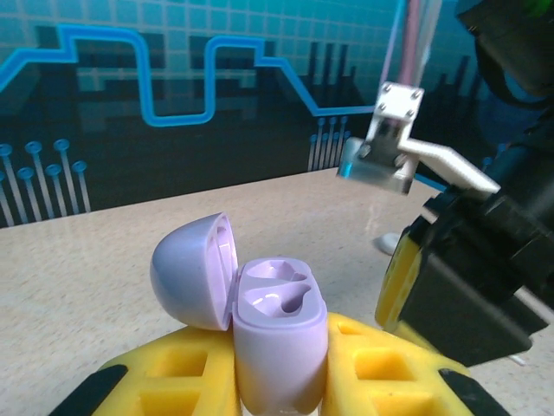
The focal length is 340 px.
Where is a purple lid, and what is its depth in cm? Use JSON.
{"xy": [193, 266], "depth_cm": 6.6}
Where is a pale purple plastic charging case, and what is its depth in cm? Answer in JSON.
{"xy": [272, 299], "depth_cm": 7.8}
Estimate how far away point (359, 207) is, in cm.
70.3
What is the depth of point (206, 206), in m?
0.647
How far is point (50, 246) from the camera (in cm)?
49.9
